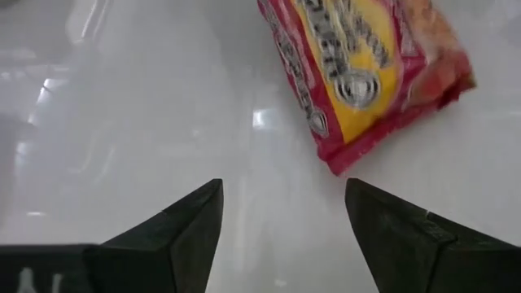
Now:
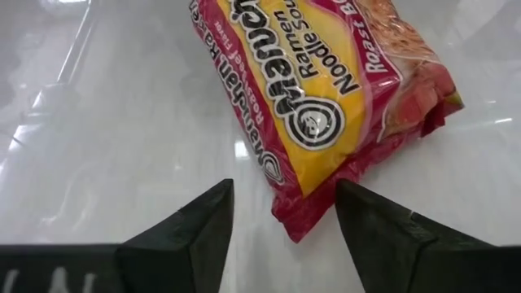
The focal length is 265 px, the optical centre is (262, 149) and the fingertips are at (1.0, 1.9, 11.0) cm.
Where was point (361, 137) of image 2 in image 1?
[391, 105]
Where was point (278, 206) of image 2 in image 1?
[322, 149]
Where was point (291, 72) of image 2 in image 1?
[341, 48]
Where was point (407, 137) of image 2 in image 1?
[425, 110]
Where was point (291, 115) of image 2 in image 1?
[339, 82]
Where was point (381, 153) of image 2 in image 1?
[404, 120]
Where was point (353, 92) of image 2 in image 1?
[389, 68]
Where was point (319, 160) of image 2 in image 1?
[358, 119]
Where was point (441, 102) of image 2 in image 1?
[458, 82]
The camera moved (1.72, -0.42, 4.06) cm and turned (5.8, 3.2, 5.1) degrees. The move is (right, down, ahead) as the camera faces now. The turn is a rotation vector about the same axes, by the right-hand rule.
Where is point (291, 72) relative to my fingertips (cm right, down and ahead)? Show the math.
In image 1: (341, 48)
Lens distortion: small
Without the rotation = (341, 48) rotated by (-5.8, -3.2, -5.1) degrees = (315, 73)
Parallax in x = 315 − 291 = 24 px
Pixels from centre = 315 − 262 = 53 px
Depth = (focal length × move right − pixels from centre × move ahead) ÷ parallax = (265 × 1.72 − 53 × 4.06) ÷ 24 = (455.8 − 215.18) ÷ 24 = 240.62 ÷ 24 = 10.0 cm
Right of the camera = (x − centre x) × depth ÷ focal length = (291 − 262) × 10.0 ÷ 265 = 1.1 cm
Down from the camera = (y − centre y) × depth ÷ focal length = (72 − 149) × 10.0 ÷ 265 = -2.9 cm
From the fingertips = (right, down, depth) − fingertips = (1.1, -2.9, 10.0) − (1.0, 1.9, 11.0) = (0.1, -4.8, -1.0) cm
Between the fingers? no
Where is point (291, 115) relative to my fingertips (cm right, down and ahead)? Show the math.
In image 1: (339, 82)
Lens distortion: too large to triangulate
Depth ≈ 10.2 cm
Right of the camera = (x − centre x) × depth ÷ focal length = (291 − 262) × 10.2 ÷ 265 = 1.1 cm
Down from the camera = (y − centre y) × depth ÷ focal length = (115 − 149) × 10.2 ÷ 265 = -1.3 cm
From the fingertips = (right, down, depth) − fingertips = (1.1, -1.3, 10.2) − (1.0, 1.9, 11.0) = (0.1, -3.2, -0.8) cm
Between the fingers? no
